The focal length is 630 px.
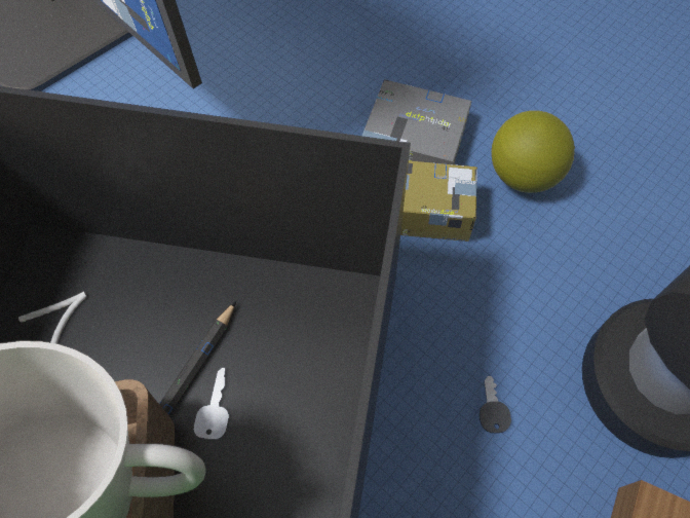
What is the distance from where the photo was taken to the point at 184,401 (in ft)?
1.48

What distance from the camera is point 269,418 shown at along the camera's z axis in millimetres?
444

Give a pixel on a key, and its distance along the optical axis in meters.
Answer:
(213, 413), 0.444 meters

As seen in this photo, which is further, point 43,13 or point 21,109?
point 43,13

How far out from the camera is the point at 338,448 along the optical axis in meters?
0.43

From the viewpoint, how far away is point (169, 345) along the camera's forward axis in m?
0.47

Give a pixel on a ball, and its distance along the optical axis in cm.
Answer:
[533, 151], 47.5 cm

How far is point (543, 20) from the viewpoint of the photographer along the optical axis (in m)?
0.62

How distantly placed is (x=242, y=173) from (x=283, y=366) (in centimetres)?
14.9

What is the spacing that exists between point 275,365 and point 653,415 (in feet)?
0.86

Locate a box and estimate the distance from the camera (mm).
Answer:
(419, 121), 532 mm

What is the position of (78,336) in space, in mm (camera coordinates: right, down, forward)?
(-197, 58, 477)

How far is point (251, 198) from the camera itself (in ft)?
1.39

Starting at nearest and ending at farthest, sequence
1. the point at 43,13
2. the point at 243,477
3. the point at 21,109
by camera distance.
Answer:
the point at 21,109
the point at 243,477
the point at 43,13

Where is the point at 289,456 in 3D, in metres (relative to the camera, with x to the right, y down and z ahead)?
(-0.038, 0.136, 0.432)

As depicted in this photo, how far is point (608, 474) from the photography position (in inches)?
16.63

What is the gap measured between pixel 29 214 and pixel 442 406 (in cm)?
35.2

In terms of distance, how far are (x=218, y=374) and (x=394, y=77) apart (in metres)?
0.32

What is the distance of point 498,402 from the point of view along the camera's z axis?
444mm
